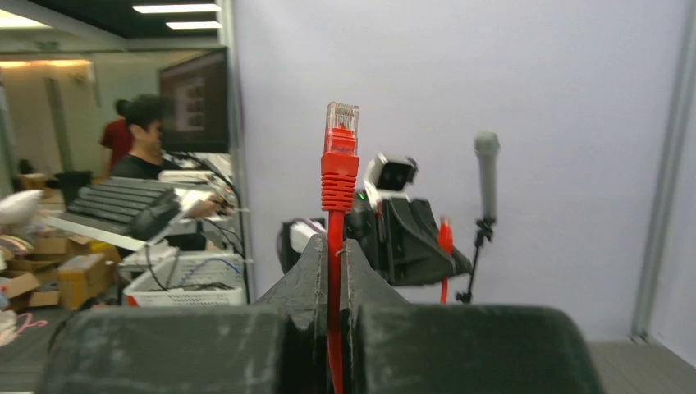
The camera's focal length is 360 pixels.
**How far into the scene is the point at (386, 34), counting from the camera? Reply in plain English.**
The range from the camera to the point at (386, 34) is 78.1 centimetres.

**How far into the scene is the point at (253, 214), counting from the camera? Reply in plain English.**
The range from the camera to the point at (253, 214) is 88.1 centimetres.

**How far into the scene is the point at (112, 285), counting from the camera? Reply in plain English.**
The range from the camera to the point at (112, 285) is 293.0 centimetres.

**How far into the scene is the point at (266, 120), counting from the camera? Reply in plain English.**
The range from the camera to the point at (266, 120) is 82.8 centimetres.

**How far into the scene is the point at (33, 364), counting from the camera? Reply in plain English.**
The range from the camera to the point at (33, 364) is 208.8 centimetres.

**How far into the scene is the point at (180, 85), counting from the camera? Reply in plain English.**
The range from the camera to the point at (180, 85) is 79.7 centimetres.

